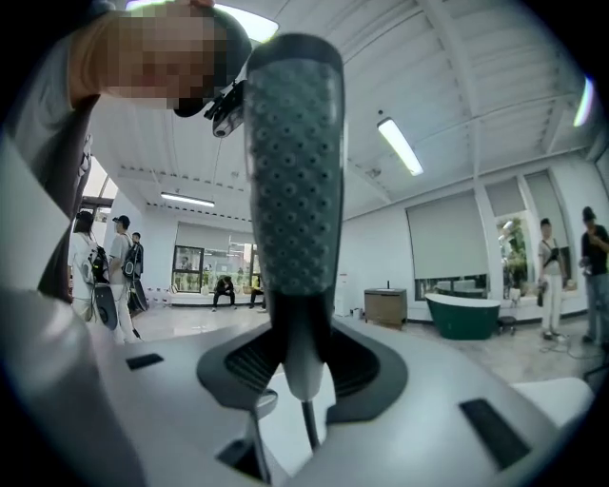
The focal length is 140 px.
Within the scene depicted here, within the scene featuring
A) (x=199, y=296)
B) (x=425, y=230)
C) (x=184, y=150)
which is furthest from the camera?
(x=199, y=296)

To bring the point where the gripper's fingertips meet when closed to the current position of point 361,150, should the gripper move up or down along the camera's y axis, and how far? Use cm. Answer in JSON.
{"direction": "up", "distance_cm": 145.4}

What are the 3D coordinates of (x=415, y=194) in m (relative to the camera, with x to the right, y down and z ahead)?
(2.283, -1.061, 2.469)

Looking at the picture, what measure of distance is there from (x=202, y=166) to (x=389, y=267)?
4309 millimetres

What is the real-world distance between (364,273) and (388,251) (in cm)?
83.1

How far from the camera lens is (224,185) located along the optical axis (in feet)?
8.47

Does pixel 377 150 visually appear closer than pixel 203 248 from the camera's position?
Yes

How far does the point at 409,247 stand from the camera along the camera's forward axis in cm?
274.2

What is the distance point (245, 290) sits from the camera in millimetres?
4346

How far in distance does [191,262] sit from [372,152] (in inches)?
206.29

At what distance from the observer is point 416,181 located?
2.33 metres

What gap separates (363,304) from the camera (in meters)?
3.40

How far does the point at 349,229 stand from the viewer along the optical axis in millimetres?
4054

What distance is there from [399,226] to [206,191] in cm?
435.2

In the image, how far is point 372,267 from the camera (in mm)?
3386

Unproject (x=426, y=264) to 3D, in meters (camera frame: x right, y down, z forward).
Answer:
(2.508, 0.404, 2.442)

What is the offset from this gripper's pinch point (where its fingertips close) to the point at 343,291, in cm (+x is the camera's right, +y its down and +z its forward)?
(94.9, 111.1, 335.1)

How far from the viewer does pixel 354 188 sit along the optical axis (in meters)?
2.81

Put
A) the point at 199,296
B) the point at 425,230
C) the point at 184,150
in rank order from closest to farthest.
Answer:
1. the point at 184,150
2. the point at 425,230
3. the point at 199,296

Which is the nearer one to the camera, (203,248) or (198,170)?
(198,170)

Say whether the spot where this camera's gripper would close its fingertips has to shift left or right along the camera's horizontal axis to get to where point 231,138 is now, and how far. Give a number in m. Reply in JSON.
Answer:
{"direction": "left", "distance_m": 0.992}

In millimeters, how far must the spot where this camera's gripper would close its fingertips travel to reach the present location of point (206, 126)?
2311

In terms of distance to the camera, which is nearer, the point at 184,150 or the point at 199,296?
the point at 184,150

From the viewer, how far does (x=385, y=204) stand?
9.902 feet

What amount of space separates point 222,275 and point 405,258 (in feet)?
16.76

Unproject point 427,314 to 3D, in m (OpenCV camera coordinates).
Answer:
(2.483, 1.405, 2.226)

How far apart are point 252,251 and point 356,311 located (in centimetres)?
376.5
